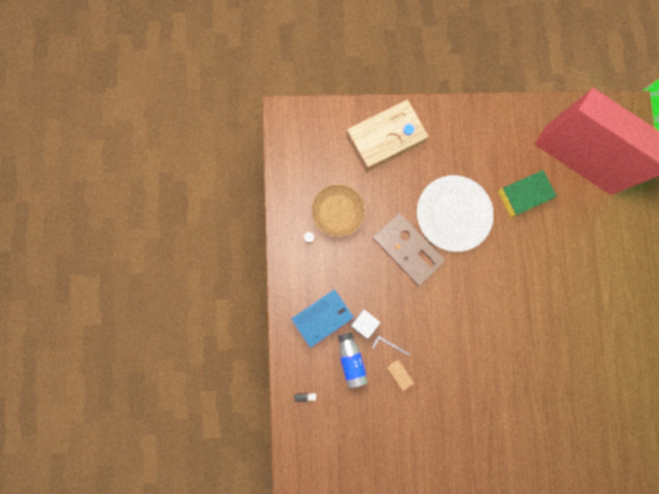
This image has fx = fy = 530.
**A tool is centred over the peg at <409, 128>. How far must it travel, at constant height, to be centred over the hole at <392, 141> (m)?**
0.04 m

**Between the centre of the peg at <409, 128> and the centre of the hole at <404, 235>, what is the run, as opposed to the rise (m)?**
0.22 m

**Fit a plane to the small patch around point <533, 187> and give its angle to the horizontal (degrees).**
0°

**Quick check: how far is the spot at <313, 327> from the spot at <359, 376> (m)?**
0.13 m

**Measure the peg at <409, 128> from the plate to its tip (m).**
0.01 m

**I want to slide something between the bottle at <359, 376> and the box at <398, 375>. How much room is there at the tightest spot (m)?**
0.05 m

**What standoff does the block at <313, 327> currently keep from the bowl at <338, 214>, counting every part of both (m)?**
0.11 m

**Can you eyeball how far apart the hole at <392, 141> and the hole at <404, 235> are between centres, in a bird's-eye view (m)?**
0.20 m

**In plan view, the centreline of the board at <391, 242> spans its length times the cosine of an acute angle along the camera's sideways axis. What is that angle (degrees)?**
47°

